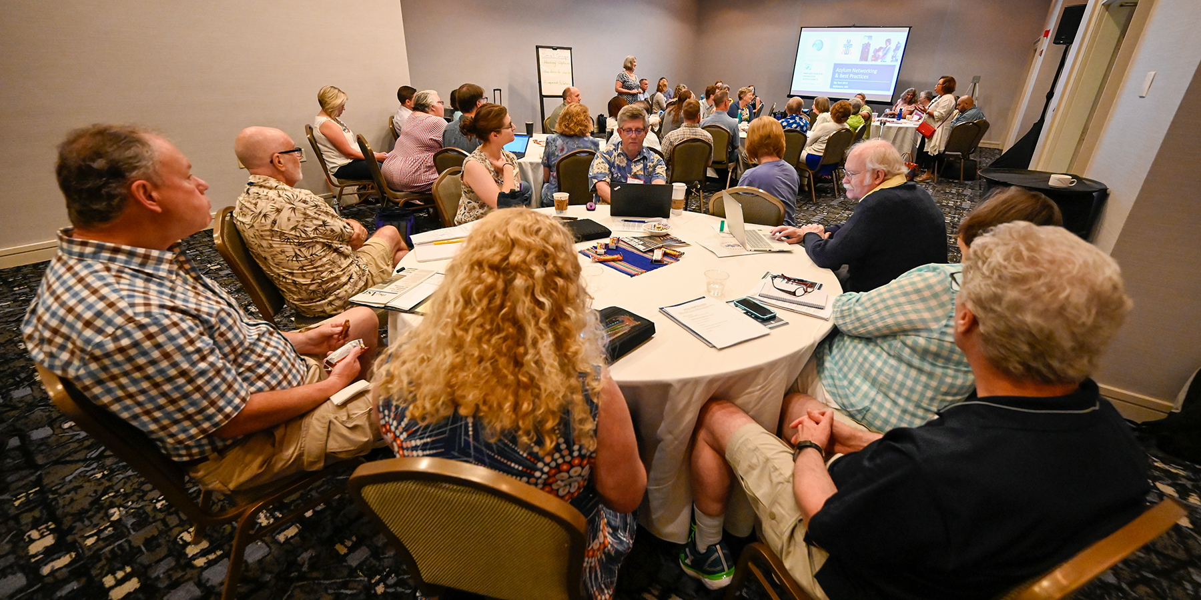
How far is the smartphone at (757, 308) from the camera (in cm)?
151.4
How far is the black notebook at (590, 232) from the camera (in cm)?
216.0
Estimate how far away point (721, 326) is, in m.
1.441
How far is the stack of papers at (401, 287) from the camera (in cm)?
165.0
